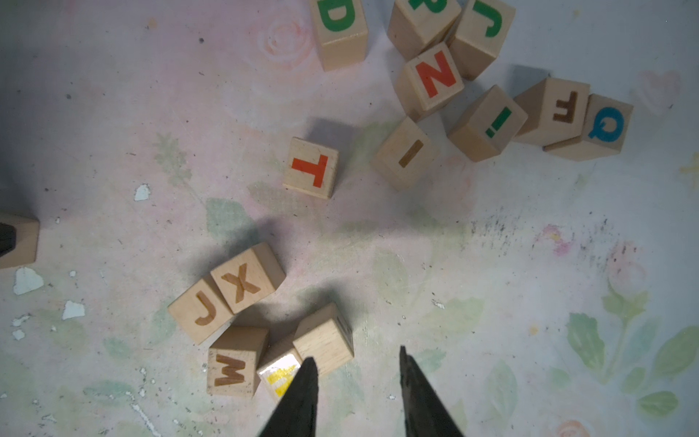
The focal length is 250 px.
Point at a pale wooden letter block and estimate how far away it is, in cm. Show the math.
Position in the image: (236, 351)
Edge pixels: (208, 358), (257, 363)
Size in the image = sqrt((257 - 208)^2 + (363 - 358)^2) = 49 px
Actual size: about 3.1 cm
Depth = focal length * actual size / size in the image = 250 * 3.1 / 49 = 15.8 cm
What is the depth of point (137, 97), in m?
0.169
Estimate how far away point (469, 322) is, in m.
0.194
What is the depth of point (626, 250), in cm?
19.7
